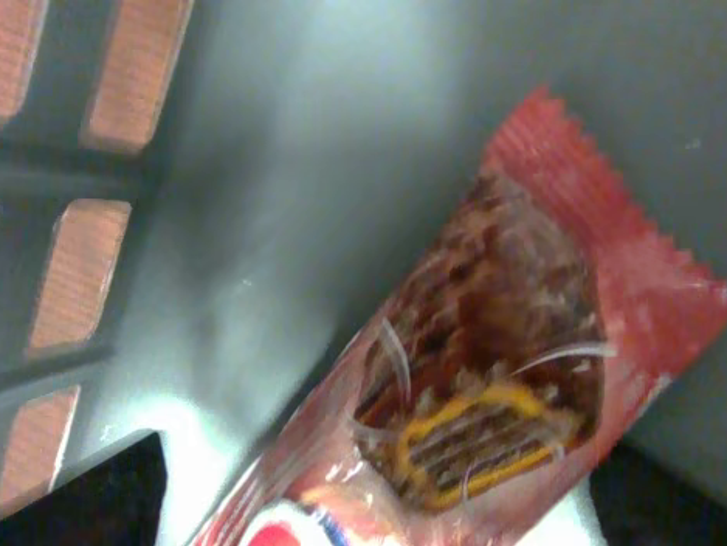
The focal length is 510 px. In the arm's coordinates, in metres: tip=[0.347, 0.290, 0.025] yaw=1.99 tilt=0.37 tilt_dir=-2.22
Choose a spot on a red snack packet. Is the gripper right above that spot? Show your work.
Red snack packet: pixel (552, 312)
Where the gripper would land: (373, 458)
Error right in the image: about 0.030 m
Error up in the image: about 0.030 m
Image right, in the arm's axes = (cos(yaw), sin(yaw)) = (cos(1.99), sin(1.99)) = (-0.407, 0.913)
Image up, in the arm's axes = (-sin(yaw), cos(yaw)) = (-0.913, -0.407)
Move = error right * image right + error up * image up = 0.030 * (-0.407, 0.913) + 0.030 * (-0.913, -0.407) = (-0.040, 0.015) m
Target = tip + move = (0.347, 0.290) + (-0.040, 0.015) = (0.307, 0.305) m
Distance to move = sqrt((-0.040)^2 + 0.015^2) = 0.043 m
Lined up (within 0.02 m)? 0.043 >= 0.02, so no
